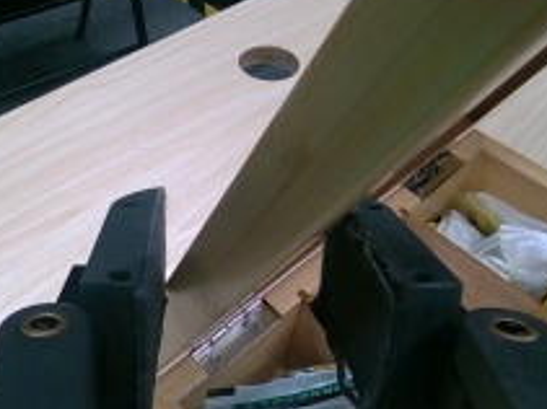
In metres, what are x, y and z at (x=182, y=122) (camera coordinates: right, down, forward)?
(-0.068, -0.060, 0.410)

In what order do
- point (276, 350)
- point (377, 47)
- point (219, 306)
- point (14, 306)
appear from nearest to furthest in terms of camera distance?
1. point (377, 47)
2. point (219, 306)
3. point (276, 350)
4. point (14, 306)

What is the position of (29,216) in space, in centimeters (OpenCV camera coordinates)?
(-15.3, 0.7, 33.6)

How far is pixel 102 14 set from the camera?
5.247 ft

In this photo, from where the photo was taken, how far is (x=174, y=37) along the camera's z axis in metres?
0.482

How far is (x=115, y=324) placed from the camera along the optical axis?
0.075 metres

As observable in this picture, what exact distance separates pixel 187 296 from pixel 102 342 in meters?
0.045

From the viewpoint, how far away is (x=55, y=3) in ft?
3.346

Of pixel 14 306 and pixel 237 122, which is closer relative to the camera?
pixel 14 306

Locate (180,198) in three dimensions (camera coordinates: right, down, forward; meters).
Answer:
(-0.061, -0.004, 0.361)

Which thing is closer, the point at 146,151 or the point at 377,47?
the point at 377,47

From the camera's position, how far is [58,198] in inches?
13.76

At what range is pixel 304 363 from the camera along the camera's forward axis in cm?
24.6

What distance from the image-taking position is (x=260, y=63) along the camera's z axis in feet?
1.560

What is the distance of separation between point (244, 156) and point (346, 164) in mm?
328

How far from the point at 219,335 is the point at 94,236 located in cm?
14.7

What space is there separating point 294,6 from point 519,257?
0.347 metres

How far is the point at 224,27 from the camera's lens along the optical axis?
0.500 m

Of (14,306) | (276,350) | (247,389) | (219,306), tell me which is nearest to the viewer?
(219,306)

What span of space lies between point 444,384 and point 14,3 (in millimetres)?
1065

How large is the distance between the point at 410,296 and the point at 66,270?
0.274 metres

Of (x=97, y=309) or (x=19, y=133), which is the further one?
(x=19, y=133)

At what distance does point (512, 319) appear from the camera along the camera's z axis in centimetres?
7.6
